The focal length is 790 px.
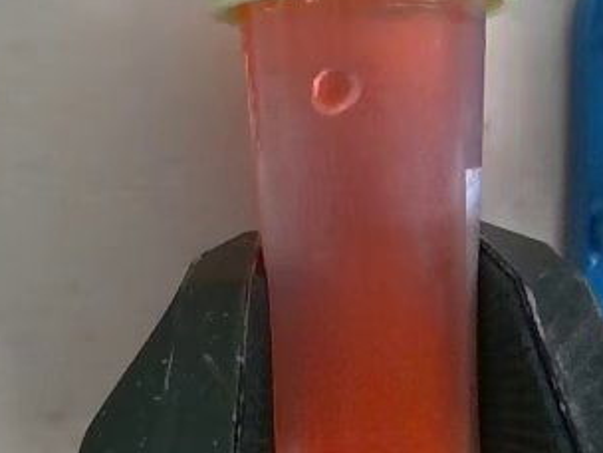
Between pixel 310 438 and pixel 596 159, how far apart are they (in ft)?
0.21

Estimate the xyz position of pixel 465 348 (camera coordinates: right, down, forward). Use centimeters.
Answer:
(1.7, 1.3, 8.5)

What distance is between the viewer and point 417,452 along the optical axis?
0.08 m

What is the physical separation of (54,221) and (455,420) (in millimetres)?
57

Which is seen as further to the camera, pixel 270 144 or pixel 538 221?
pixel 538 221

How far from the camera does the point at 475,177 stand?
8.5 centimetres

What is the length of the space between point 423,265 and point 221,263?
2.2 centimetres

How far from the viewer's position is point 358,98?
0.253 feet

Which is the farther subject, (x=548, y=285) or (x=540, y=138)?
(x=540, y=138)

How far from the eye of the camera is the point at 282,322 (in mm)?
84

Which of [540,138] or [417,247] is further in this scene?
[540,138]

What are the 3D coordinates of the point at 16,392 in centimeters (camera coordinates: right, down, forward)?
(-3.8, 2.2, 10.6)

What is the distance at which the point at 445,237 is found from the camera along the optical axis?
0.266 ft

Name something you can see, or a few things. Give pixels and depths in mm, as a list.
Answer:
- red test tube (367, 205): 79 mm

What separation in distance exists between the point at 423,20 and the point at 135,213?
0.05 metres

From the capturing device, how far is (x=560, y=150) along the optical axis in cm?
12.5

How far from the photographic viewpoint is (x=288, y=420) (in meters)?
0.09

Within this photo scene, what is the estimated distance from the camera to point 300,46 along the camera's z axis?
3.07 inches
